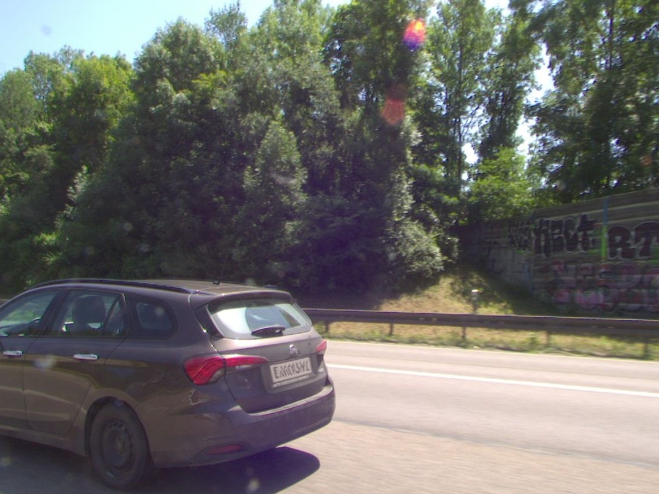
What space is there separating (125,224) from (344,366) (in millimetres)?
29002

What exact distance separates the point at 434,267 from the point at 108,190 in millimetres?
17999

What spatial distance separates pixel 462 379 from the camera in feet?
29.5

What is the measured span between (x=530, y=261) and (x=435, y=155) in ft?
43.7

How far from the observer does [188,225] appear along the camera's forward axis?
2813 centimetres

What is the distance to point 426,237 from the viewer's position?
27.0 m

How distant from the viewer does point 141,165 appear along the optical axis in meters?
31.3

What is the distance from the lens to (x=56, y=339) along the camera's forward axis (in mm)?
4716

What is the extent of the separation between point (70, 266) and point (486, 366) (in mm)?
29463

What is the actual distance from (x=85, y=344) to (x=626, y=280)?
2124 centimetres

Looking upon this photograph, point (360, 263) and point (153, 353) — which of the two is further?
point (360, 263)

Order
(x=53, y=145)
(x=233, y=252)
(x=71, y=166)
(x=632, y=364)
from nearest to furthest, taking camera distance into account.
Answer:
1. (x=632, y=364)
2. (x=233, y=252)
3. (x=71, y=166)
4. (x=53, y=145)

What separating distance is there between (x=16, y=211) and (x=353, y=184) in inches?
878

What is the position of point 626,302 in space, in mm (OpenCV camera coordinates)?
(10934, 1947, 21357)

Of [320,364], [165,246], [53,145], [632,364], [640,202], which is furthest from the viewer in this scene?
[53,145]

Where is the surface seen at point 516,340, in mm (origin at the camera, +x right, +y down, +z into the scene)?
(5063, 2431, 15743)

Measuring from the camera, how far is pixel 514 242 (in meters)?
27.5

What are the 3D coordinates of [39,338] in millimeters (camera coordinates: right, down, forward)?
(-2351, 721, 4796)

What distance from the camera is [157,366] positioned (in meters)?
4.00

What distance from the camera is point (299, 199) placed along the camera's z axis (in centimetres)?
2654

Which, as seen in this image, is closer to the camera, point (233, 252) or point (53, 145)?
point (233, 252)

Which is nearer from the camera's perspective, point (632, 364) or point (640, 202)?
point (632, 364)

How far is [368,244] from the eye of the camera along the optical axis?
2502 centimetres
